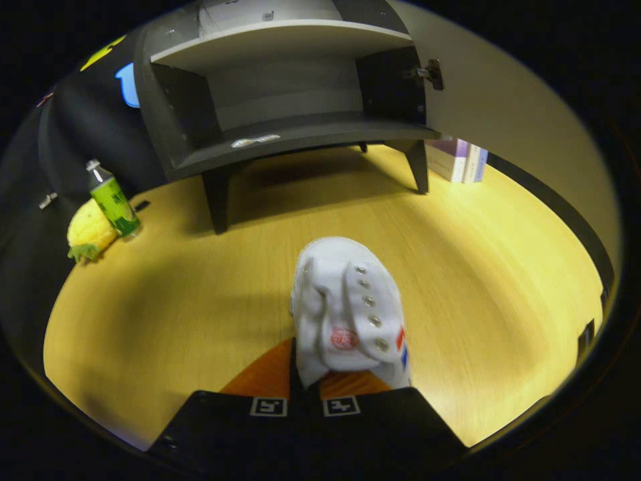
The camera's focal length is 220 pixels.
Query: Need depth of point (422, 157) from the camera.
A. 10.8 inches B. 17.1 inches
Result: A
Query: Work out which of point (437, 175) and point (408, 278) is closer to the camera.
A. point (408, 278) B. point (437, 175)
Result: A
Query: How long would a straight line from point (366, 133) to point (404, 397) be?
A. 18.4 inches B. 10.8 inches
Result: B
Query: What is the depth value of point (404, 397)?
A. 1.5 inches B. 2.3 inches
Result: B
